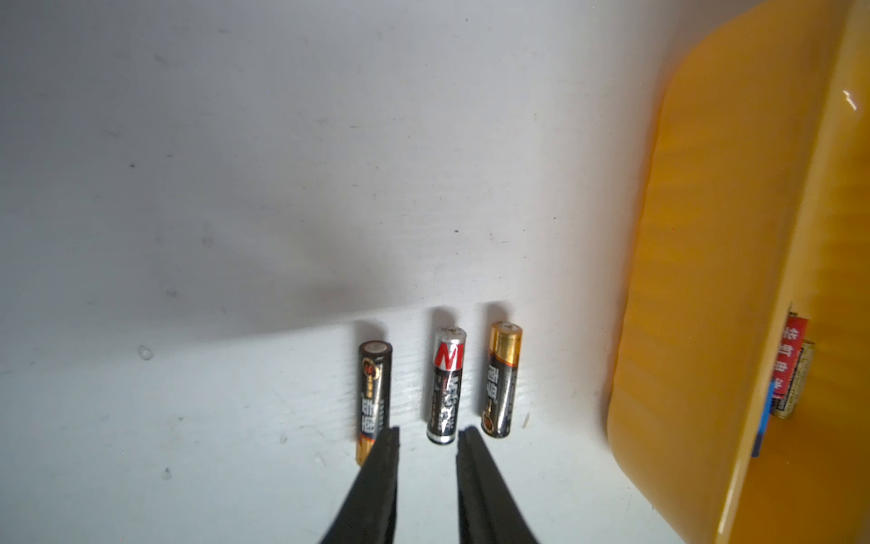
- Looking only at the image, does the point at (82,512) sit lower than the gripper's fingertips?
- Yes.
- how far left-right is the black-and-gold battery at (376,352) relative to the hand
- 0.9 inches to the left.
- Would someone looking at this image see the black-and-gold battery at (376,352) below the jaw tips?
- No.
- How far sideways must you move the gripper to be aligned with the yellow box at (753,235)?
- 4.1 inches to the right.
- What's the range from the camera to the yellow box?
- 3.9 inches.
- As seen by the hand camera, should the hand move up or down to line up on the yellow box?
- Up.
